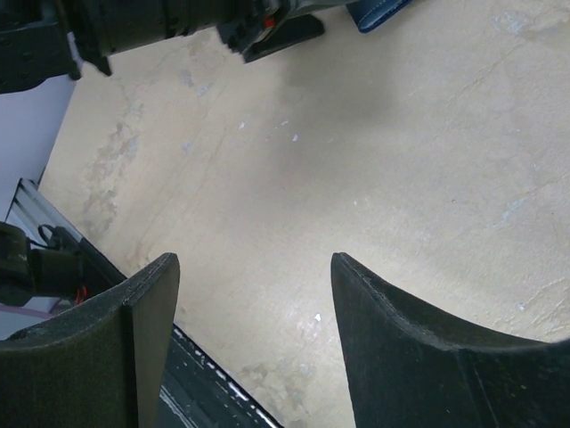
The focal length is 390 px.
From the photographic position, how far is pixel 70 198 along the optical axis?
0.583 m

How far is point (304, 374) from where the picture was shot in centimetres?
32.1

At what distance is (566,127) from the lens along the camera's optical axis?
10.07 inches

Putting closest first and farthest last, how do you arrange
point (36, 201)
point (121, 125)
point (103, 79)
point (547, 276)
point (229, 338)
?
point (547, 276) → point (229, 338) → point (121, 125) → point (103, 79) → point (36, 201)

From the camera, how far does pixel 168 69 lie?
19.58 inches

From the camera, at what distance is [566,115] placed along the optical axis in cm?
25.7

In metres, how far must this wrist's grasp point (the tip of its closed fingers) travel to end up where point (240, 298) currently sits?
0.234

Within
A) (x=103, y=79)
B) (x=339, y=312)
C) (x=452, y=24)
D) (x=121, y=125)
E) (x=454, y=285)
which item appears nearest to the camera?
(x=339, y=312)

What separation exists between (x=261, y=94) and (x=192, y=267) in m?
0.197

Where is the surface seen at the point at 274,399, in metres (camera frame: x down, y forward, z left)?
(0.161, 0.332, 0.009)

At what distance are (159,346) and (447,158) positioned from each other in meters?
0.249

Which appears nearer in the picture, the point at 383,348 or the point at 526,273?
the point at 383,348

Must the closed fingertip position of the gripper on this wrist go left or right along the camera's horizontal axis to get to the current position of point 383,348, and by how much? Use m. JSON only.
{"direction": "right", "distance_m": 0.034}

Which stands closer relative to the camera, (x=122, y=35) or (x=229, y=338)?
(x=122, y=35)

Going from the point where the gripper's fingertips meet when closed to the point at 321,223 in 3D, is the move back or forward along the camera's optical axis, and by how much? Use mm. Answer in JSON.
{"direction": "forward", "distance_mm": 189}

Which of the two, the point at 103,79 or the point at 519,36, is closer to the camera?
the point at 519,36

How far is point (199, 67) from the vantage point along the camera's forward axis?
464 mm

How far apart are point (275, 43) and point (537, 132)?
215 millimetres

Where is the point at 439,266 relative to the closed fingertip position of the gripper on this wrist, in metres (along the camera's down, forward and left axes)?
(0.019, 0.132, -0.121)

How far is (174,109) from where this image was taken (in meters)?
0.477

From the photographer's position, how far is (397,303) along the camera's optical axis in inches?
3.76

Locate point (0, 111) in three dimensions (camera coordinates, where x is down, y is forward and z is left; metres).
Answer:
(-0.173, 0.619, 0.482)

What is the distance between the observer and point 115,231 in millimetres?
503

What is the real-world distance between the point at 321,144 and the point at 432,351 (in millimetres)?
299

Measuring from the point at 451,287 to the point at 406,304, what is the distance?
201 millimetres

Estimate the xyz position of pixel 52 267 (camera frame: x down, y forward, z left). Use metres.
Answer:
(0.067, 0.469, 0.295)

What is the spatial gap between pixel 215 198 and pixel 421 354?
359mm
